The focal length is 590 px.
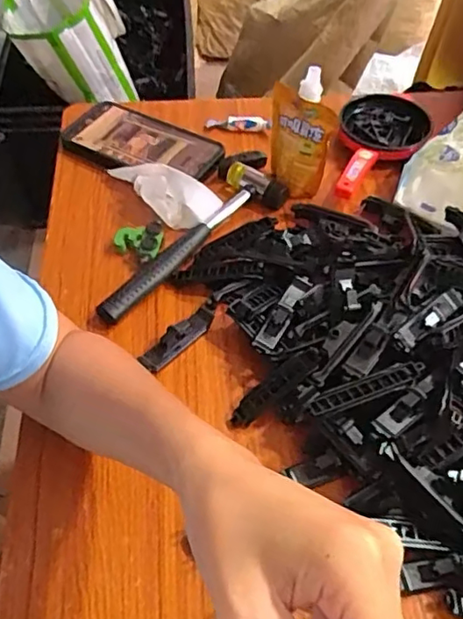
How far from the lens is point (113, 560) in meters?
0.364

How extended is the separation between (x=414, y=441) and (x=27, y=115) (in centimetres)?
107.2

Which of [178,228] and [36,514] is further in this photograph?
[178,228]

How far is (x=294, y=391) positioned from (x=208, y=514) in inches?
8.36

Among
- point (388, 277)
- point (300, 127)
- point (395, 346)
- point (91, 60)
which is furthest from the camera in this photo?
point (91, 60)

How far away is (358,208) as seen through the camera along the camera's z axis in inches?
23.09

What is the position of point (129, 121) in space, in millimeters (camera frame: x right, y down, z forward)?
(-110, -199, 638)

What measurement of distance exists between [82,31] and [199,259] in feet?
2.667

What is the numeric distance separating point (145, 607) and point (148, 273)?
10.23 inches

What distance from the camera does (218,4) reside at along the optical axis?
1.861 meters

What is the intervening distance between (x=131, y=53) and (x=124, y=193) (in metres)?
0.987

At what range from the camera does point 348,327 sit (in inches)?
16.99

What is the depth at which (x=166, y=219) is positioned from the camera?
1.789ft

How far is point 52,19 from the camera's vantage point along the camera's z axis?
3.955 ft

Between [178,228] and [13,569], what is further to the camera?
[178,228]

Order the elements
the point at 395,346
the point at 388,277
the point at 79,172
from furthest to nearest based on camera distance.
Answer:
the point at 79,172, the point at 388,277, the point at 395,346

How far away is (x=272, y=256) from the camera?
495 mm

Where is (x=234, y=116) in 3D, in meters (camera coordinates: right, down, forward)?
(0.003, -0.208, 0.651)

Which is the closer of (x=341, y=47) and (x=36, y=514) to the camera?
(x=36, y=514)

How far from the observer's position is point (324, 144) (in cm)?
54.1

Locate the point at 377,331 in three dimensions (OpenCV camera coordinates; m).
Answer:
(0.102, 0.016, 0.414)

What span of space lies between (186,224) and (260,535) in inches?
16.24

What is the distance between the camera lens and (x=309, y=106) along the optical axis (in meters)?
0.530
